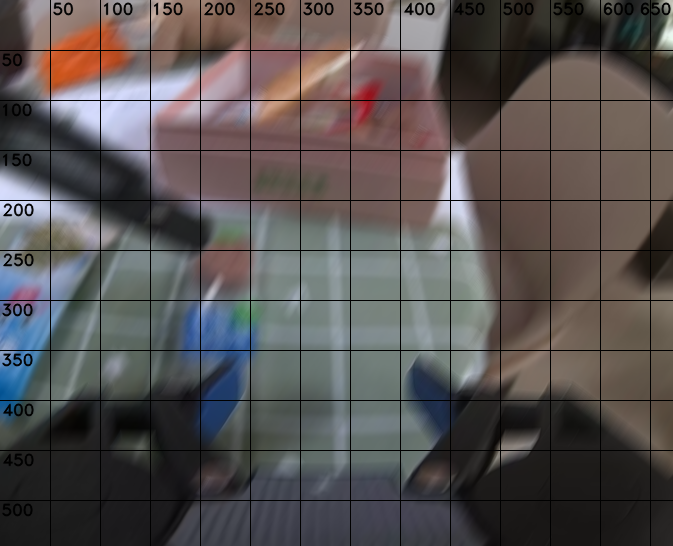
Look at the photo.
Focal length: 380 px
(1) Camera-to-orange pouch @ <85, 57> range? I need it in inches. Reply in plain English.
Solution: Seen from the camera, the orange pouch @ <85, 57> lies at a depth of 16.6 inches.
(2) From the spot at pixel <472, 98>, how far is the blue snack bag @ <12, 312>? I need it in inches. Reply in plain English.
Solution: The Euclidean distance from the spot at pixel <472, 98> to the blue snack bag @ <12, 312> measures 108.3 inches.
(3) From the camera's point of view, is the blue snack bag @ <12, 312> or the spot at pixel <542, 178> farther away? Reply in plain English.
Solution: When the spot at pixel <542, 178> and the blue snack bag @ <12, 312> are compared by camera distance, the farther is the spot at pixel <542, 178>.
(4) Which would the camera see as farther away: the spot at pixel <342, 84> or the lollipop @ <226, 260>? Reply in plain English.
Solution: Of the two, the spot at pixel <342, 84> and the lollipop @ <226, 260>, the farther is the spot at pixel <342, 84>.
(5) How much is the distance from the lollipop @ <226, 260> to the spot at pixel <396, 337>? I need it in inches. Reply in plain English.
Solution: The Euclidean distance from the lollipop @ <226, 260> to the spot at pixel <396, 337> measures 4.1 inches.
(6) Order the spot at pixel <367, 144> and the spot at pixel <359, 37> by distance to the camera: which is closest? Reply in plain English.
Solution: The nearer to the camera, of the spot at pixel <367, 144> and the spot at pixel <359, 37>, is the spot at pixel <367, 144>.
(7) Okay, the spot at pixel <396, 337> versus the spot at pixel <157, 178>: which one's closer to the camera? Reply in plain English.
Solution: In the depth comparison of the spot at pixel <396, 337> and the spot at pixel <157, 178>, the closer one is the spot at pixel <396, 337>.
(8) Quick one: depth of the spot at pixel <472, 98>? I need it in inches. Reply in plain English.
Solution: From the lens, the spot at pixel <472, 98> is about 91.5 inches away.
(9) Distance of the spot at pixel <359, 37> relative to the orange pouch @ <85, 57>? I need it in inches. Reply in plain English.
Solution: The estimated distance from the spot at pixel <359, 37> to the orange pouch @ <85, 57> is 22.8 inches.
